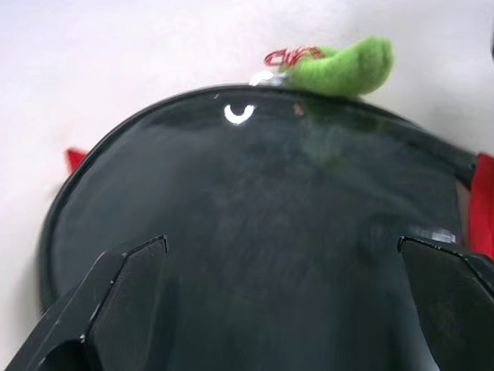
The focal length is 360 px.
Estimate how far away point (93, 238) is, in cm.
12.8
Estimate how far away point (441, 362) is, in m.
0.081
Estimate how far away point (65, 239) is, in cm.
12.6
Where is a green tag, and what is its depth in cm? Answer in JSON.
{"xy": [346, 65], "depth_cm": 18.3}
